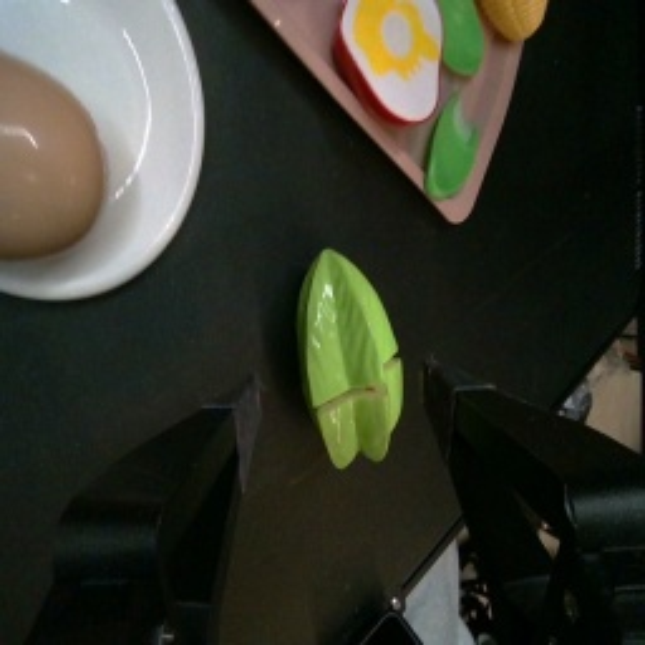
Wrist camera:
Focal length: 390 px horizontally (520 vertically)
sensor-to-point (253, 575) distance (centimeters):
18.4
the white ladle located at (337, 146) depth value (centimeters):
not in view
proximity winner point (149, 537) vs the green star fruit:
point (149, 537)
white plate (x, y):
(152, 192)
